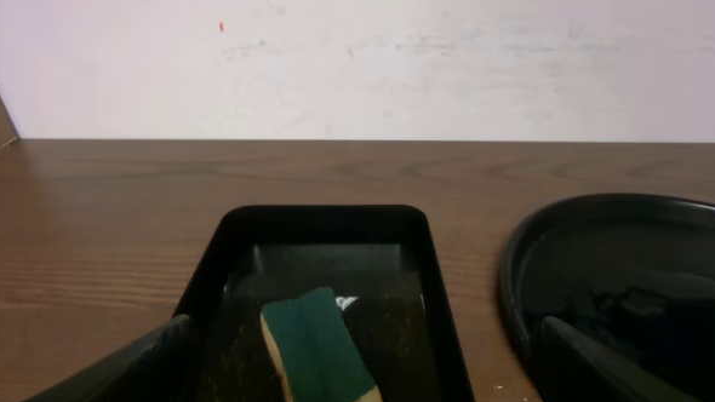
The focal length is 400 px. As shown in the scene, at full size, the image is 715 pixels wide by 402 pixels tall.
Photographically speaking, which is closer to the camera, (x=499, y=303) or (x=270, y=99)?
(x=499, y=303)

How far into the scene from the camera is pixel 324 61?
55.3 centimetres

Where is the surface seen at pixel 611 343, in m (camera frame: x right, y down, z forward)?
(0.187, 0.105, 0.283)

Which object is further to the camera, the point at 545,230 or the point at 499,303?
the point at 545,230

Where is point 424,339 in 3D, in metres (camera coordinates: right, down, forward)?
(0.050, 0.103, 0.291)

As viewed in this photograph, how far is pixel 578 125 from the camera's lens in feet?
1.921

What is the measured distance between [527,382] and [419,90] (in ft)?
1.372

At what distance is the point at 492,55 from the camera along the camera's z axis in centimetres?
53.9

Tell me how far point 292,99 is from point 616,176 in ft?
1.502

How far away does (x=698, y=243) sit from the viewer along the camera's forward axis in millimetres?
381

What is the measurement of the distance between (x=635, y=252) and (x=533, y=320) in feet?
0.504

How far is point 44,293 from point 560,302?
0.434 metres

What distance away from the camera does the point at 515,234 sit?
0.370 meters

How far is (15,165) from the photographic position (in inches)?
21.64

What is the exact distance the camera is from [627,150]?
1.883 ft

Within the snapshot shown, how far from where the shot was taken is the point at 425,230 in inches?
13.66

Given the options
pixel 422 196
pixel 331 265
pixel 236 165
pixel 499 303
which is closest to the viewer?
pixel 499 303

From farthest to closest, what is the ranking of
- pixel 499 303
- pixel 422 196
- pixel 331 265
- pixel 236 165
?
pixel 236 165 → pixel 422 196 → pixel 331 265 → pixel 499 303

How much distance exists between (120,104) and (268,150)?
0.239 meters

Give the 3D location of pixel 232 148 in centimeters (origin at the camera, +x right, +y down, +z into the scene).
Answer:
(-18.7, -7.9, 59.1)

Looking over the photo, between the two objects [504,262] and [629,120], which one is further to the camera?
[629,120]

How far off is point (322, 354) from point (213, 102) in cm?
46.5

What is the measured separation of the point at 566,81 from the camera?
21.80 inches
